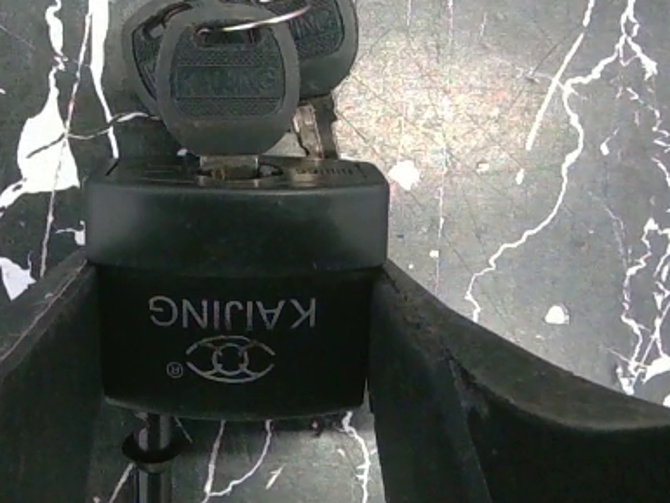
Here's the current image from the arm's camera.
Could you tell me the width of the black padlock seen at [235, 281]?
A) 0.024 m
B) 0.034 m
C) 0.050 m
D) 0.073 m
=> C)
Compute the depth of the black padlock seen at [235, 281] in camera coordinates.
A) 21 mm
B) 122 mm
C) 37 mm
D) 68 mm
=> B)
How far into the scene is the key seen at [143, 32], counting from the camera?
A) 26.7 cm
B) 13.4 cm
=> B)
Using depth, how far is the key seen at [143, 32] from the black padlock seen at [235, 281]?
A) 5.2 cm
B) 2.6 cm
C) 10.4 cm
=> A)
